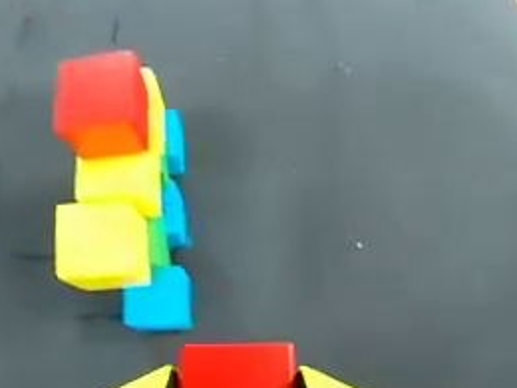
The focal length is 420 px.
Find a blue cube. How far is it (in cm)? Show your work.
Pixel: (158, 305)
Opposite edges: (124, 298), (191, 298)
Apparent span = 191 − 124 = 67 px
Real span ≈ 3.5 cm
Depth = focal length × real span / apparent span = 420 × 3.5 / 67 = 21.9 cm
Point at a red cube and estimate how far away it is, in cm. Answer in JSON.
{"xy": [100, 96], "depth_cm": 14.0}
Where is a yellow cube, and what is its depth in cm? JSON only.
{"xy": [100, 239], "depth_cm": 15.6}
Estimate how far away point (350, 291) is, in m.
0.24
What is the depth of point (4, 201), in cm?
25.6
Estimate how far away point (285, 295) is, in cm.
23.6
